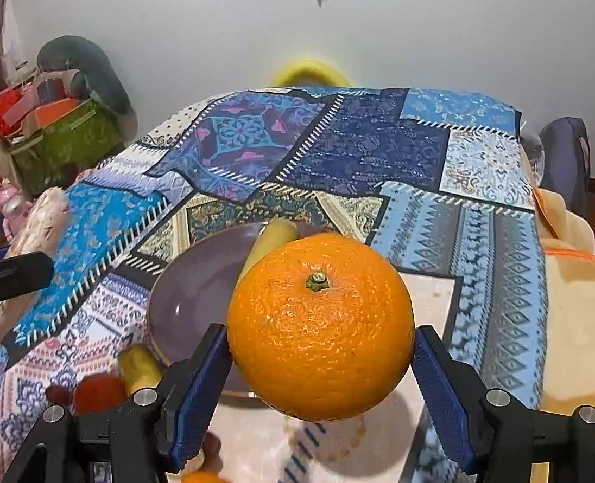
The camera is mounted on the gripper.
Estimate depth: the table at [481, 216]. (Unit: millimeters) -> I'd estimate 332 millimeters.
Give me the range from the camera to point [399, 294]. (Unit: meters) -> Roughly 0.103 meters.
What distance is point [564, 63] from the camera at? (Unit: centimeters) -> Looks like 87.6 centimeters.
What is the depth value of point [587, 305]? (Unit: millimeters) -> 210 millimeters from the camera.
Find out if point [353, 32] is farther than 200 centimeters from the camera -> Nope.
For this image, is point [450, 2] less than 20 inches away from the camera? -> Nope.
